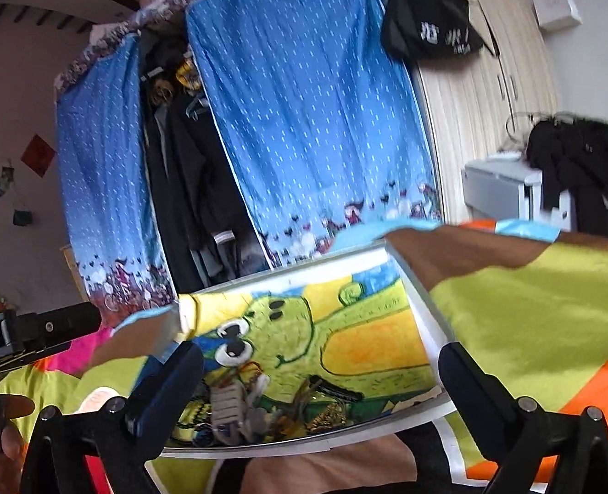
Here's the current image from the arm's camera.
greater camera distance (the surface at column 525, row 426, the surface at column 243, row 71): The surface at column 243, row 71.
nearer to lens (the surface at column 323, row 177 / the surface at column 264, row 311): The surface at column 264, row 311.
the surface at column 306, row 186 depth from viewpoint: 932mm.
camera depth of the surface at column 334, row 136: 857mm.
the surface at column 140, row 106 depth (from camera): 876mm.
